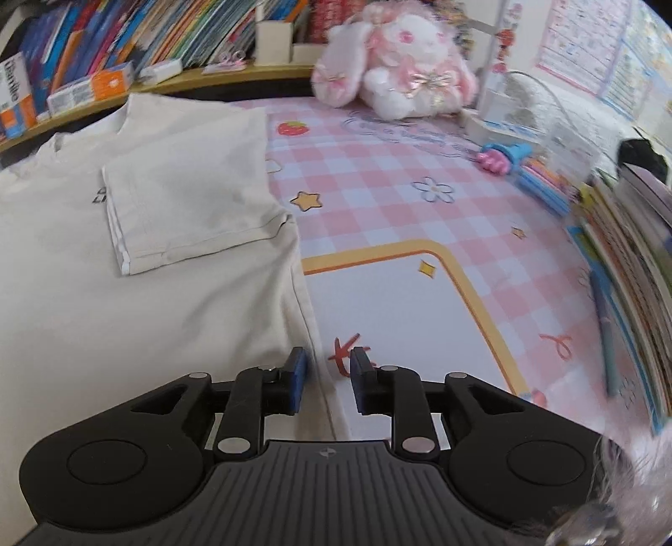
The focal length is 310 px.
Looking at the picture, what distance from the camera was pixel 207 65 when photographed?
0.397 m

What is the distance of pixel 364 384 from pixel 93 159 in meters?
0.399

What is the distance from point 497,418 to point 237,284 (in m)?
0.170

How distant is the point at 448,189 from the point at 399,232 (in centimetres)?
9.7

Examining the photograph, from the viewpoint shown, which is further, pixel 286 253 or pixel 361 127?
pixel 361 127

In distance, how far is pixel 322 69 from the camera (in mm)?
354

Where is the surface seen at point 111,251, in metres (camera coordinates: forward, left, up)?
(0.204, 0.168, 0.021)

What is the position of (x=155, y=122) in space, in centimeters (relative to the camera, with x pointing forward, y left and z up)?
(32.6, 21.9, 20.2)

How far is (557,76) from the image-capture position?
687mm

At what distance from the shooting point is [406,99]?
340mm

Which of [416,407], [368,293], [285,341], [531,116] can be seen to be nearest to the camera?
[416,407]

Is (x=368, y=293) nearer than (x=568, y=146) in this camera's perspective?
Yes

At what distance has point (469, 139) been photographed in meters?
0.375

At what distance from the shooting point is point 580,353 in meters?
0.183

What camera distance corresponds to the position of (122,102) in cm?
34.2

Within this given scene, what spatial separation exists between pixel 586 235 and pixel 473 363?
0.253m

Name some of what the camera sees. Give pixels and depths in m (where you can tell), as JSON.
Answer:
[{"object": "pink-and-white plush rabbit", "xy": [395, 72], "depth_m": 0.328}, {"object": "bookshelf", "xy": [126, 42]}]

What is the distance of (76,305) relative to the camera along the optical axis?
168 millimetres
